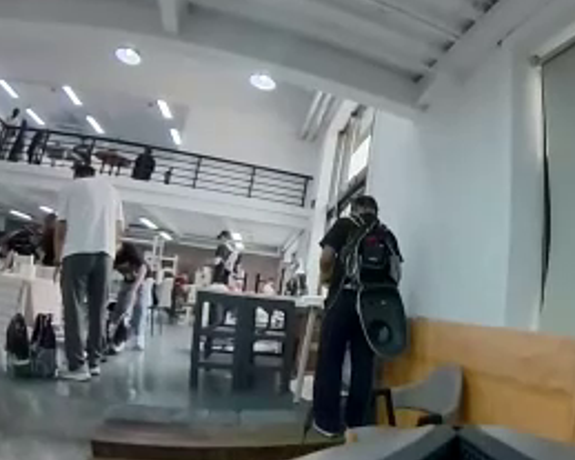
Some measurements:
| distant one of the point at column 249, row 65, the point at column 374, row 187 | the point at column 374, row 187 |
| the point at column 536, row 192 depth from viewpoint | 4.4 feet |
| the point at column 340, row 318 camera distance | 6.6 feet |
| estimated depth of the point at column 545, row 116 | 4.6 feet |
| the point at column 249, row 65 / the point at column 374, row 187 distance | 5.5 feet |
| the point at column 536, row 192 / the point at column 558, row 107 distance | 1.6 feet |
